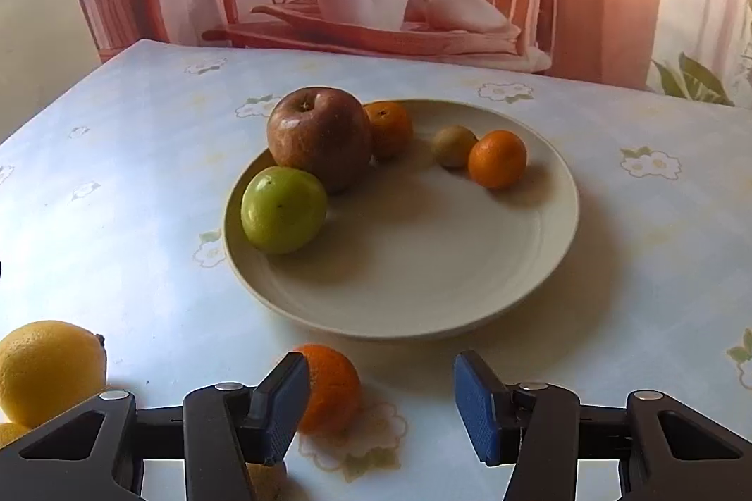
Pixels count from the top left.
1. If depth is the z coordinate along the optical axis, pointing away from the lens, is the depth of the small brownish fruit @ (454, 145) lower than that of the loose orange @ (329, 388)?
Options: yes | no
no
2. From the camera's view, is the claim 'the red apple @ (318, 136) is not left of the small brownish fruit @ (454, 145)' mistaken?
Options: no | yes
yes
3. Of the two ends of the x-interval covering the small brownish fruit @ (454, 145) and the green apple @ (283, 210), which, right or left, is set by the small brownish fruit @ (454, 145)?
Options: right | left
right
